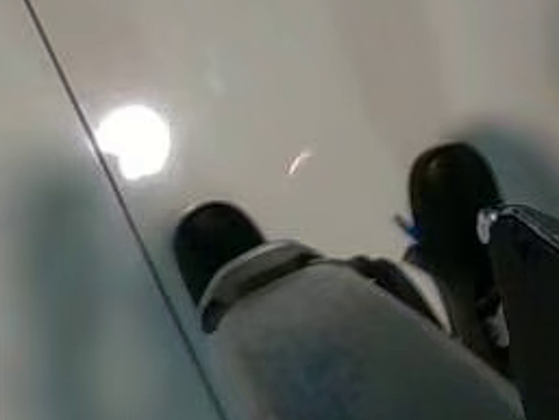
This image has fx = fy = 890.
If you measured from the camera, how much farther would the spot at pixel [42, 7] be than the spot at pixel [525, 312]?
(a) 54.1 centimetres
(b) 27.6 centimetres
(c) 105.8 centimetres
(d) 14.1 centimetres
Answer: a
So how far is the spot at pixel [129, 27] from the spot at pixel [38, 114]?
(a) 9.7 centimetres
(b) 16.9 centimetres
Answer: a
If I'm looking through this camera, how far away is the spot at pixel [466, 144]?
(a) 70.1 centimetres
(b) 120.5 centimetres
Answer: a
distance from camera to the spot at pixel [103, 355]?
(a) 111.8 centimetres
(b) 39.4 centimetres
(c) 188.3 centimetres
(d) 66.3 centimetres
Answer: d
